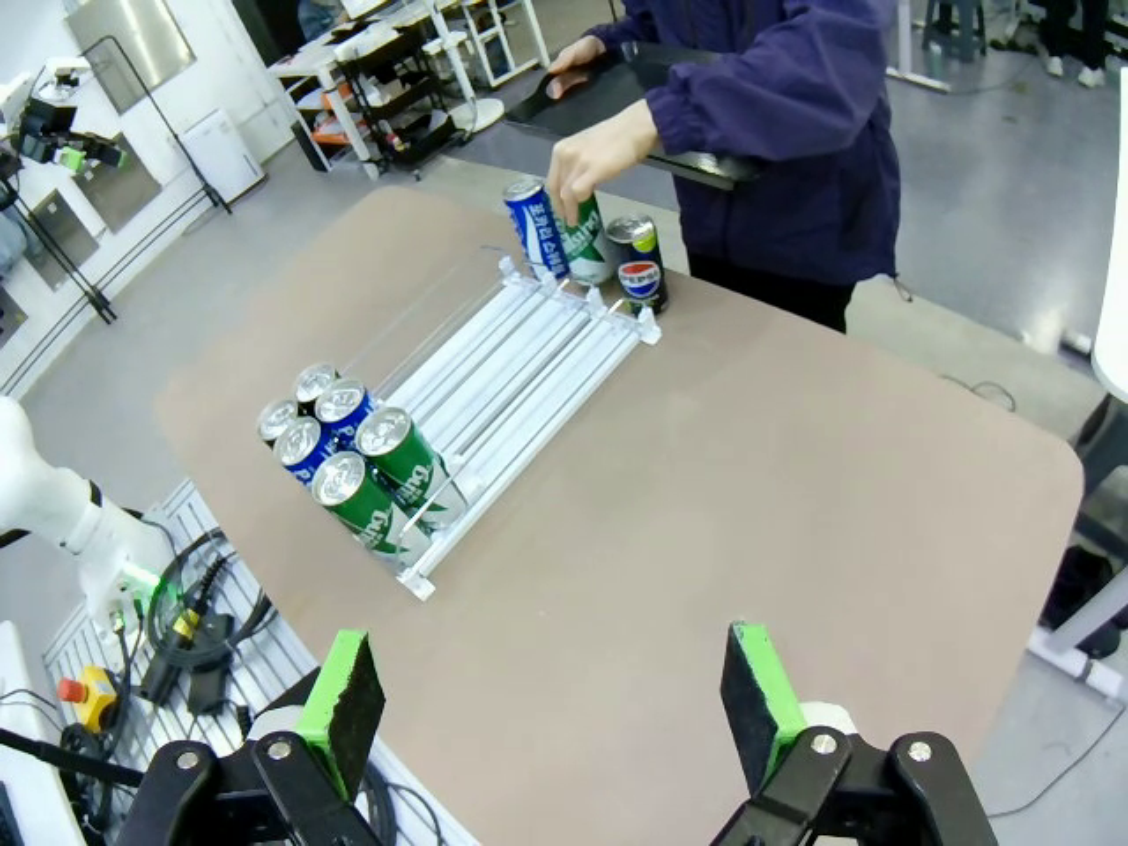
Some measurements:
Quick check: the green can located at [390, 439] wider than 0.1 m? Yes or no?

No.

